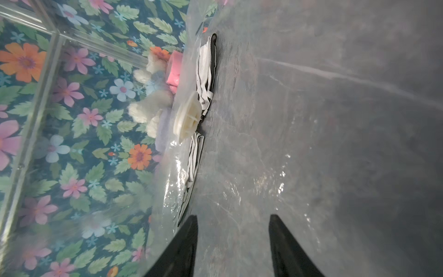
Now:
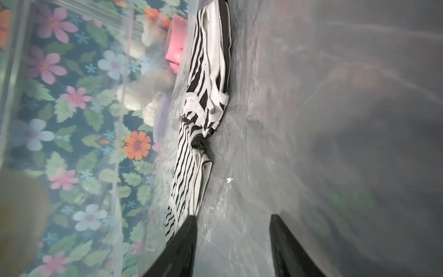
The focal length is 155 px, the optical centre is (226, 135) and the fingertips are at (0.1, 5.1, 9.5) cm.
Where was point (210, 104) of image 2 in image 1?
[201, 100]
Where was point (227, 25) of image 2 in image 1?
[214, 56]
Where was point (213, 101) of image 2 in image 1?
[203, 98]
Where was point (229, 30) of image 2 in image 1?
[215, 58]
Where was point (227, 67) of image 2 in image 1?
[212, 77]
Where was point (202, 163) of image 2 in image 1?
[197, 137]
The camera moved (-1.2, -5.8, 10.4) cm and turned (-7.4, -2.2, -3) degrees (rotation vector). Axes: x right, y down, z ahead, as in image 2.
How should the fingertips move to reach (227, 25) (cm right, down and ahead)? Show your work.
Match in image 1: (214, 56)
Lens distortion: small
With the camera's turn undone = (214, 56) rotated by (7.4, 2.2, 3) degrees = (224, 29)
Parallax in y = 29 - 25 = 4 px, too small to triangulate
Estimated depth ~ 20.1 cm
Right of the camera ~ 0.0 cm
Down from the camera ~ -13.2 cm
From the fingertips = (right, down, depth) - fingertips = (0.0, -13.2, 20.1) - (0.1, 5.1, 9.5) = (-0.1, -18.3, 10.6) cm
Between the fingers? no
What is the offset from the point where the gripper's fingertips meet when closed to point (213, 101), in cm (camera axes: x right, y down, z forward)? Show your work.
Match in image 1: (203, 98)
Lens distortion: small, but non-square pixels can throw off triangulation
Estimated depth ~ 21.7 cm
Right of the camera ~ -1.9 cm
Down from the camera ~ -4.4 cm
From the fingertips = (right, down, depth) - fingertips = (-1.9, -4.4, 21.7) - (0.1, 5.1, 9.5) = (-2.0, -9.5, 12.2) cm
Between the fingers? no
